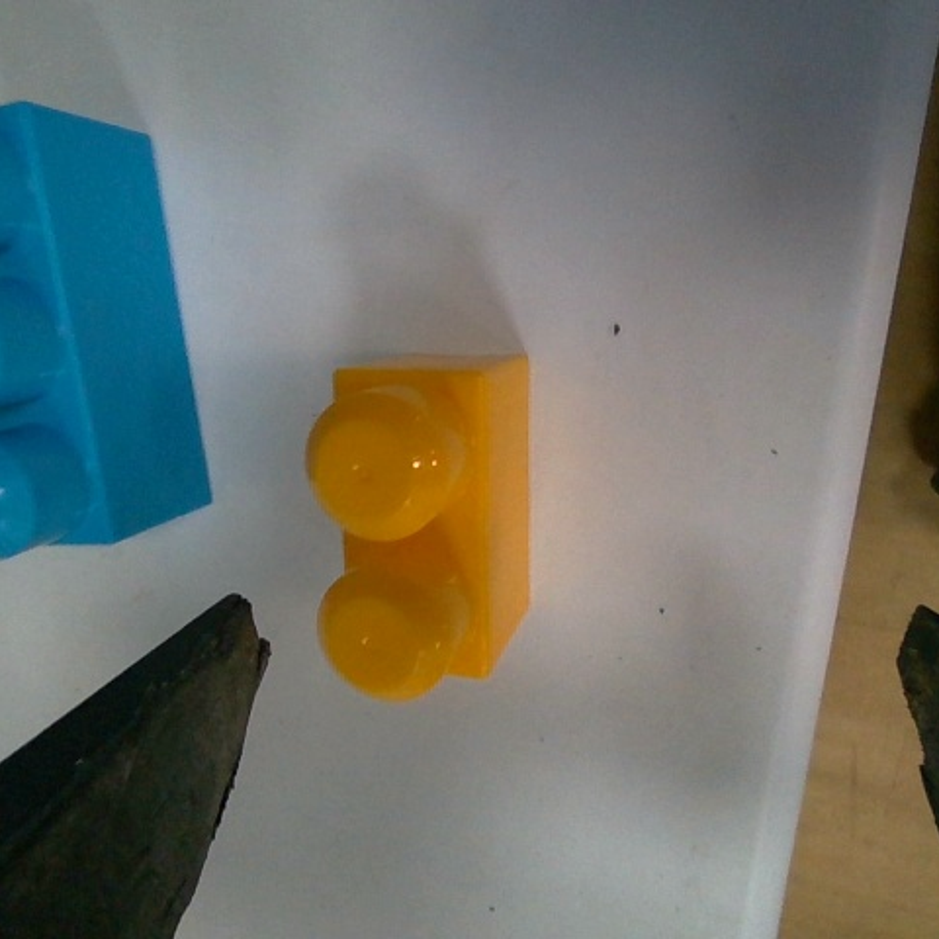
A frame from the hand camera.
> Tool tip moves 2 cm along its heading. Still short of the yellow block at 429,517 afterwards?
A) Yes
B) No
A)
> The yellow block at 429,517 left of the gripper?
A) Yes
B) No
A)
